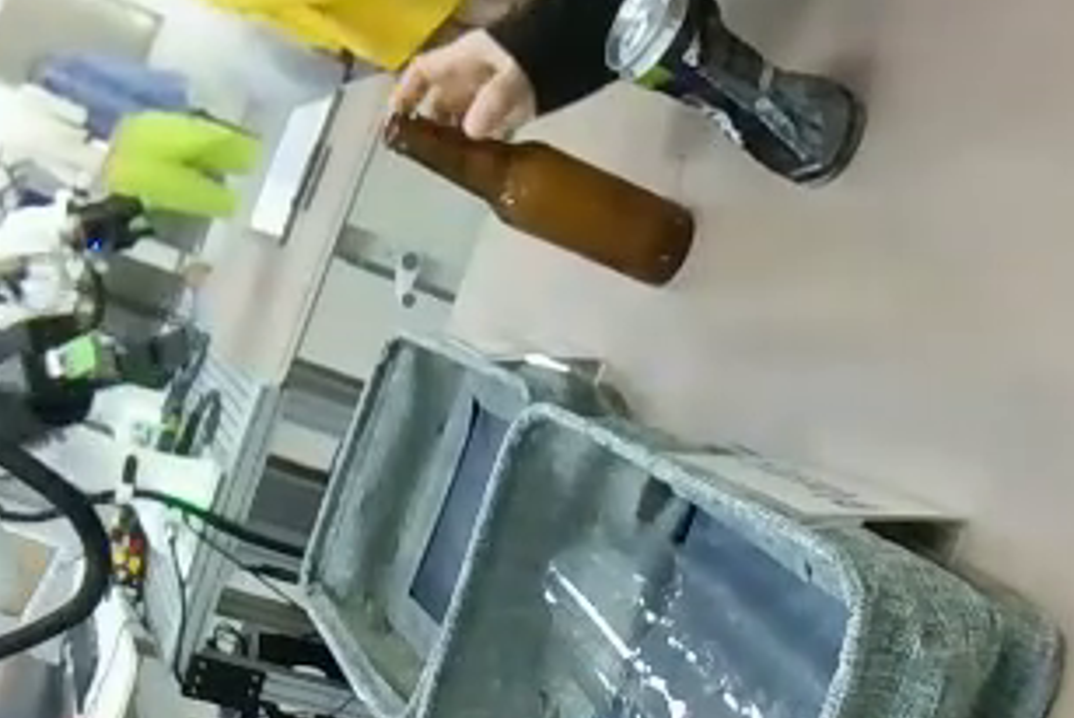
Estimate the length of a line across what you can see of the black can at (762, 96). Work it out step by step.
Actual span ~ 14.3 cm
Edge pixels: (620, 7), (852, 152)
Span in pixels = sqrt((852 - 620)**2 + (152 - 7)**2) = 274 px
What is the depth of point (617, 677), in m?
0.650
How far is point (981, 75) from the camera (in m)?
0.571
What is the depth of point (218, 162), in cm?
538.0
